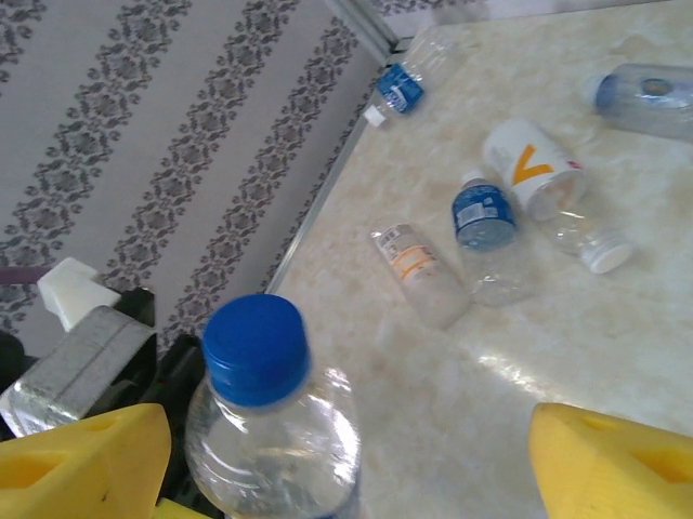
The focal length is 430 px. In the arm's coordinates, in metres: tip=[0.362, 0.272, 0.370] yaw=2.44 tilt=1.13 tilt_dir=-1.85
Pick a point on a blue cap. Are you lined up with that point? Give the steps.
Blue cap: pixel (255, 348)
Where the gripper would land if it went straight down: (653, 480)
Offset right in the image ~ -0.033 m
Offset up in the image ~ 0.025 m
Image right, in the arm's axes = (cos(yaw), sin(yaw)) = (cos(2.44), sin(2.44)) = (-0.764, 0.645)
Image up, in the arm's axes = (-sin(yaw), cos(yaw)) = (-0.645, -0.764)
Move = offset right * image right + offset up * image up = -0.033 * (-0.764, 0.645) + 0.025 * (-0.645, -0.764) = (0.009, -0.040) m
Target = tip + move = (0.362, 0.272) + (0.009, -0.040) = (0.371, 0.232) m
Length of the move = sqrt(0.009**2 + (-0.040)**2) = 0.041 m
Lined up (within 0.02 m)? 0.041 >= 0.02, so no
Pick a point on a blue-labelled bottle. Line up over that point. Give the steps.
Blue-labelled bottle: pixel (484, 216)
Where the gripper would land if it went straight down: (653, 480)
Offset right in the image ~ -0.063 m
Offset up in the image ~ 0.244 m
Image right, in the arm's axes = (cos(yaw), sin(yaw)) = (cos(2.44), sin(2.44)) = (-0.764, 0.645)
Image up, in the arm's axes = (-sin(yaw), cos(yaw)) = (-0.645, -0.764)
Move = offset right * image right + offset up * image up = -0.063 * (-0.764, 0.645) + 0.244 * (-0.645, -0.764) = (-0.109, -0.227) m
Target = tip + move = (0.362, 0.272) + (-0.109, -0.227) = (0.253, 0.045) m
Length of the move = sqrt((-0.109)**2 + (-0.227)**2) = 0.252 m
Already lined up (within 0.02 m)? 0.252 >= 0.02, so no
